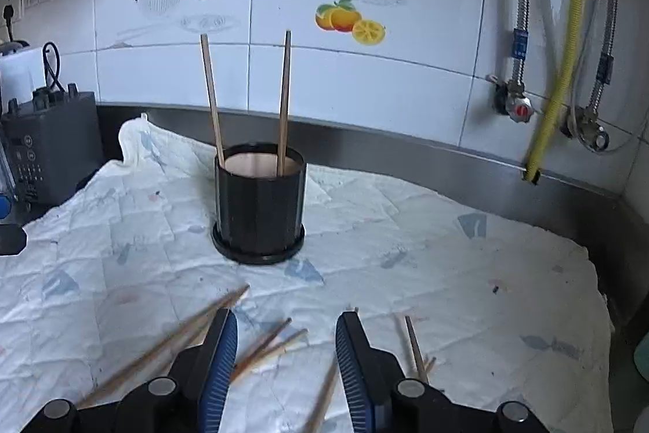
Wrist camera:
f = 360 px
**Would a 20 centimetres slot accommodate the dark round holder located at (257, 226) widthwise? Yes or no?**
Yes

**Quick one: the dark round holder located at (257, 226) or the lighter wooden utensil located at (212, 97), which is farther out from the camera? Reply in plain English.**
It's the dark round holder.

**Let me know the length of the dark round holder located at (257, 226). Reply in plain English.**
Around 15 centimetres, longest side.

